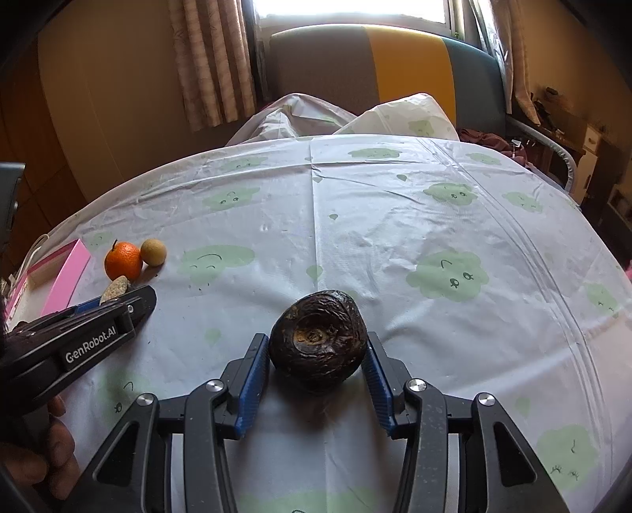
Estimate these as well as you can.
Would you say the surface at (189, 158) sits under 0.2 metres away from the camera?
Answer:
No.
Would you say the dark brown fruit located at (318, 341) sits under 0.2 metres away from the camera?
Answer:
Yes.
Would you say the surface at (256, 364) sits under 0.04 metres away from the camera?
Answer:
No.
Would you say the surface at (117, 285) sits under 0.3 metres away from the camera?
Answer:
Yes.
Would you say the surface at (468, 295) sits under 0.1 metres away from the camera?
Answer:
No.
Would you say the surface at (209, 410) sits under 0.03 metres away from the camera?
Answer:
No.
